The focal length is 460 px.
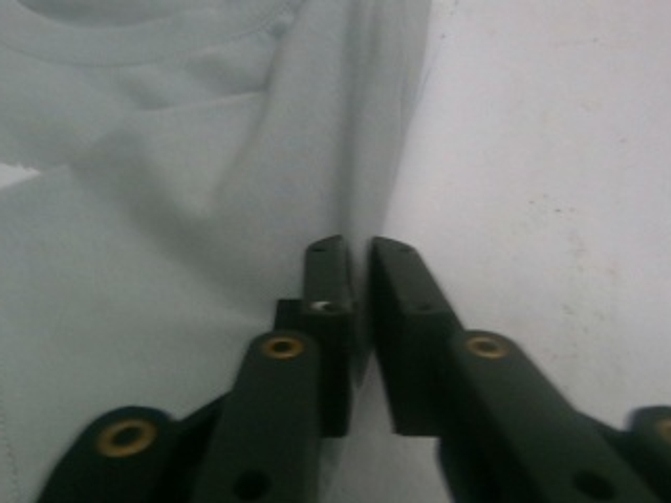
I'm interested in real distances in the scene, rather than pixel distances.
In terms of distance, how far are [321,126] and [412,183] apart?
0.112ft

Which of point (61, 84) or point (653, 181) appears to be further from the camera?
point (61, 84)

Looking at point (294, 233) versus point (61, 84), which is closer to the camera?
point (294, 233)

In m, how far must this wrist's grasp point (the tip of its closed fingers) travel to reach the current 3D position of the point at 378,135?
0.039

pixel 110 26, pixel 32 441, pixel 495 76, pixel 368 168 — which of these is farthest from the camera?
pixel 110 26

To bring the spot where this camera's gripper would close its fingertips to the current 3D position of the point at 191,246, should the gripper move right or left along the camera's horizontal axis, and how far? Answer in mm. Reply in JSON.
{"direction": "left", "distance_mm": 37}

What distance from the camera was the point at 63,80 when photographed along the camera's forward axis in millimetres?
169

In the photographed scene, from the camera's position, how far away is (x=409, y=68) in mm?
154

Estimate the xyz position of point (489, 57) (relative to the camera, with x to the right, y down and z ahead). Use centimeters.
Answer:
(5.4, -6.9, 16.3)

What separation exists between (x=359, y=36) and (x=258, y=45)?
0.048 metres

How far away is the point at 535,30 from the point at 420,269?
13.1cm

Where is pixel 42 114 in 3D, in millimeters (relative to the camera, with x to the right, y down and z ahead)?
(-106, -50, 159)

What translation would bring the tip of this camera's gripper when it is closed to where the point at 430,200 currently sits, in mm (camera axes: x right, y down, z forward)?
(23, -23, 19)

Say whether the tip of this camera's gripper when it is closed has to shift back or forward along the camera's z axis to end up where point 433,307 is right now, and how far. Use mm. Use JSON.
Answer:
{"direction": "back", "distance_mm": 38}

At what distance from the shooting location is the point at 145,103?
0.159m

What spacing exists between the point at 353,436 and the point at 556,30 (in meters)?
0.162

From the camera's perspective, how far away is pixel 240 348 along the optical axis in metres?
0.093

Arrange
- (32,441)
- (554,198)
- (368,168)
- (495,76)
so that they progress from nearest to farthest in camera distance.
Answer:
(32,441) < (368,168) < (554,198) < (495,76)

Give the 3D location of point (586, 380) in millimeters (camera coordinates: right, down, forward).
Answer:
(56, 29, 105)

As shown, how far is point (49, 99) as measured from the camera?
6.43 inches

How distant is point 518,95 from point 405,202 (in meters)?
0.059

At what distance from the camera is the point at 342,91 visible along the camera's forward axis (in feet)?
0.408

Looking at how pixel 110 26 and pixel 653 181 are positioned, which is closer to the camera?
pixel 653 181

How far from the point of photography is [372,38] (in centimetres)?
13.8

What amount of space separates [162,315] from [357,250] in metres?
0.045

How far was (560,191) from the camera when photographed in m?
0.132

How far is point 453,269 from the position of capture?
120mm
